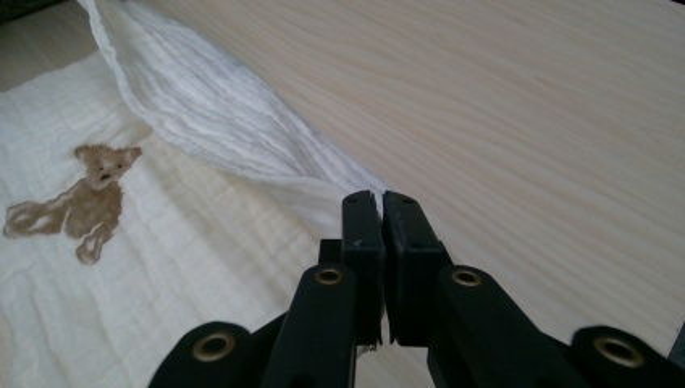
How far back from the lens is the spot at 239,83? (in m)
0.222
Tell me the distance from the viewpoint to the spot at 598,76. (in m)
0.250
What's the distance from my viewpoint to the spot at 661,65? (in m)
0.255
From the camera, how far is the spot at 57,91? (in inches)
10.2
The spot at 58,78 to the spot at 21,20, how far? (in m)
0.108
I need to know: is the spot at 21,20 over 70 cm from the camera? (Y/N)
N.
